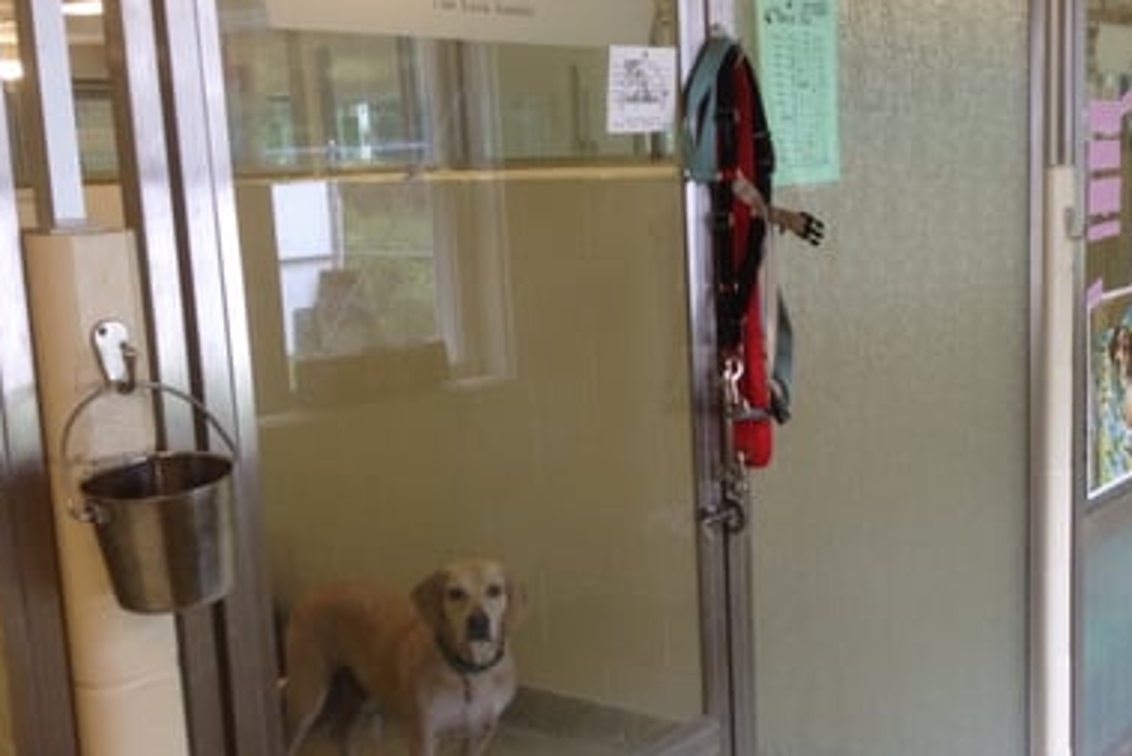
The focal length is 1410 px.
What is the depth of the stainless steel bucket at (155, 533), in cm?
115.2
